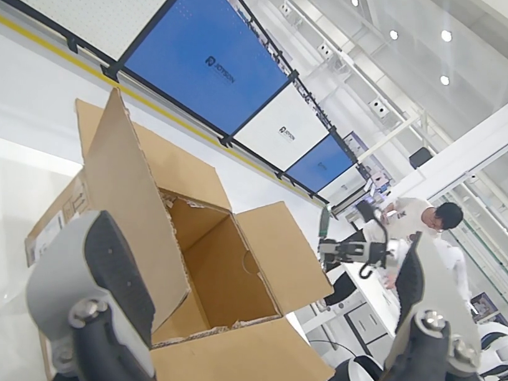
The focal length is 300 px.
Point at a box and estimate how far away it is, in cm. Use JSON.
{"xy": [222, 275], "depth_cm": 61.2}
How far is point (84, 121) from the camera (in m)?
0.389
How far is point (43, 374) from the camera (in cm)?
33.2
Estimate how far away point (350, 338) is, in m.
2.988
